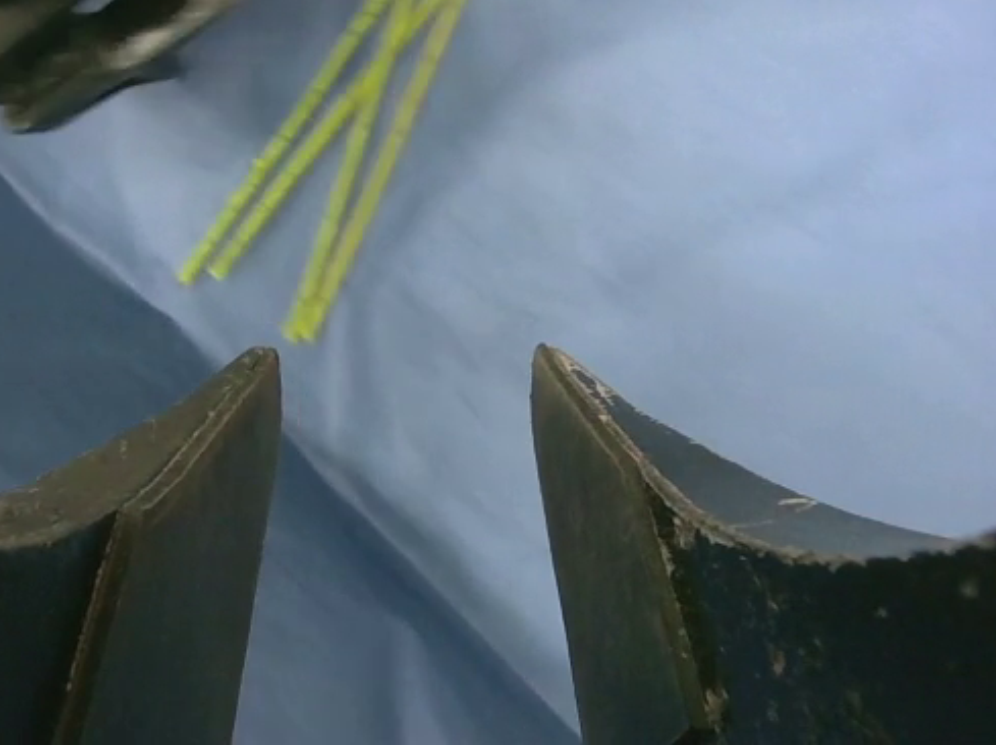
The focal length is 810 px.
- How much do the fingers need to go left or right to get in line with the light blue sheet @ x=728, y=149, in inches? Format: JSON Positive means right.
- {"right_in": 4.3}
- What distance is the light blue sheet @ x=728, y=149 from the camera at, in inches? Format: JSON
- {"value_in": 10.8}
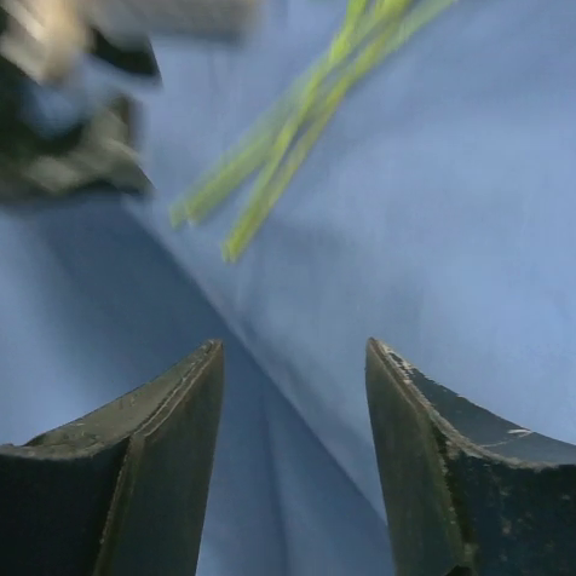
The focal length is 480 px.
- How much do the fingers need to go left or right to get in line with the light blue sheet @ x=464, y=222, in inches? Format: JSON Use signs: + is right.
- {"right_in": 4.7}
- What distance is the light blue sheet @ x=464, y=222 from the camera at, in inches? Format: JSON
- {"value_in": 13.2}
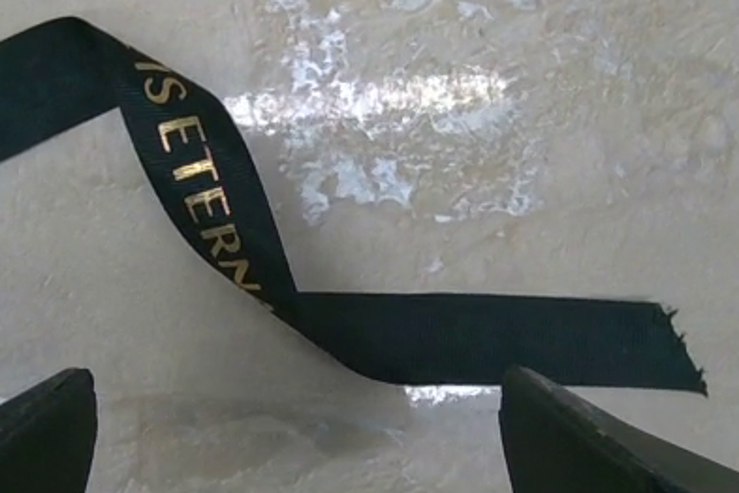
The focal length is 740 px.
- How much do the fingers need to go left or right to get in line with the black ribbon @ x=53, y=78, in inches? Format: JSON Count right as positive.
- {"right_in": -2.4}
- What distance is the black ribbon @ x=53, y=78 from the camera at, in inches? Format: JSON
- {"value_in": 7.1}
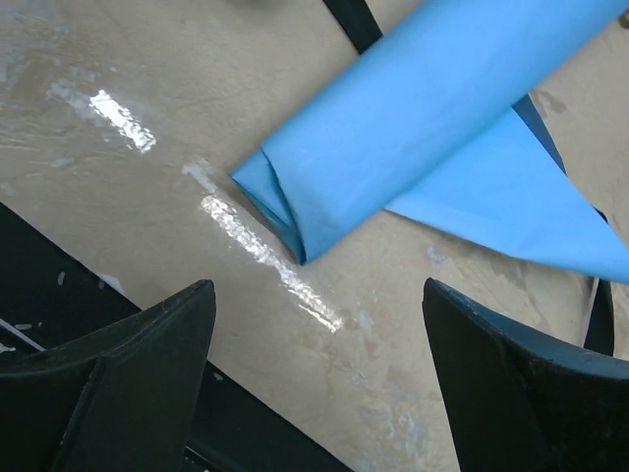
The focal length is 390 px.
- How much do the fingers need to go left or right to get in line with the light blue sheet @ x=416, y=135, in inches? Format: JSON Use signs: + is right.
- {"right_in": 2.1}
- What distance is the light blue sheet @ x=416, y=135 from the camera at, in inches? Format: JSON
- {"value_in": 8.4}
